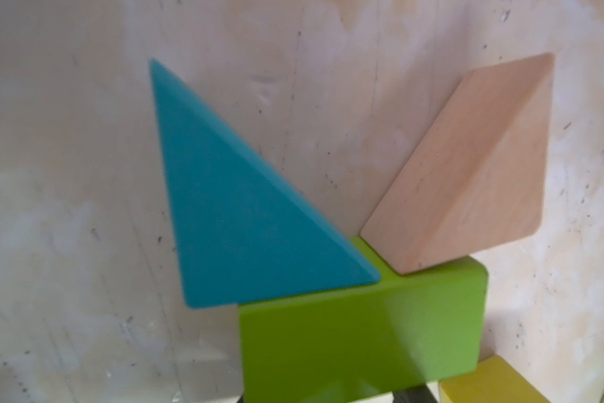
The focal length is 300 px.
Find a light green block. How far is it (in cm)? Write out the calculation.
Location: (339, 347)
Opposite edges: (241, 349), (486, 285)
Size in pixels = sqrt((486 - 241)^2 + (349 - 285)^2) = 253 px
Physical size ≈ 5.9 cm
Depth = focal length * physical size / size in pixels = 300 * 5.9 / 253 = 7.0 cm
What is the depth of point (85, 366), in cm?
8.0
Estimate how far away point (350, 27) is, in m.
0.080
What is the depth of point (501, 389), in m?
0.111
